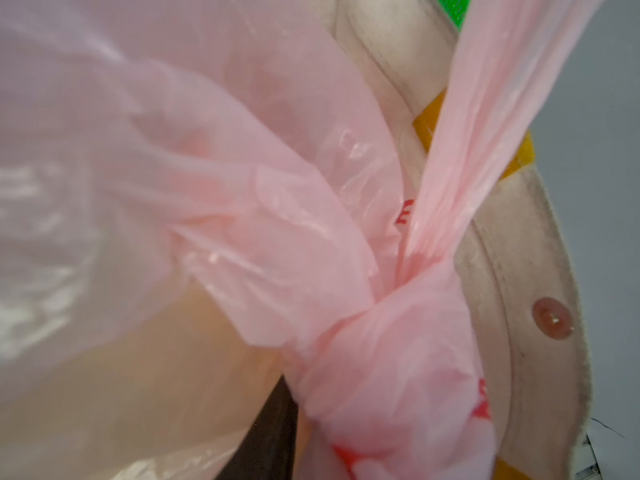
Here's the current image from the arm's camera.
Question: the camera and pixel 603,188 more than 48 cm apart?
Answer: no

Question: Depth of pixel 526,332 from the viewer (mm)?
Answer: 106 mm

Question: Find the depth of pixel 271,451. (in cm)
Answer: 6.4 cm

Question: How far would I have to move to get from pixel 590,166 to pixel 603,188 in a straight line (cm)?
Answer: 2.1 cm

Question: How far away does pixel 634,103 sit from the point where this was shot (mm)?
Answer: 186 mm

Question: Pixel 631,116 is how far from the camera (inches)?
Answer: 7.5 in

